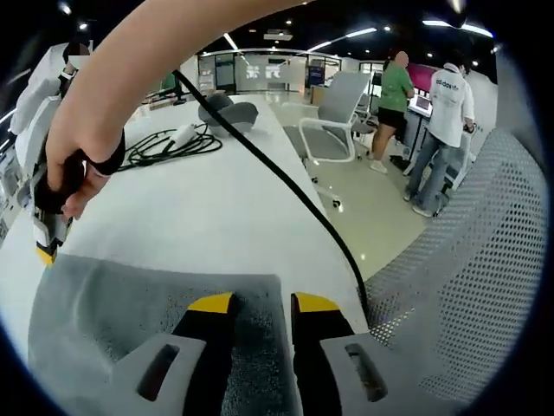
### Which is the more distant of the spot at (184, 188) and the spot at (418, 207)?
The spot at (418, 207), by depth.

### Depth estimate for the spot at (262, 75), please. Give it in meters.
4.656 m, roughly.

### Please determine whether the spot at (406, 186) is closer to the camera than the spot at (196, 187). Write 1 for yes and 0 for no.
0

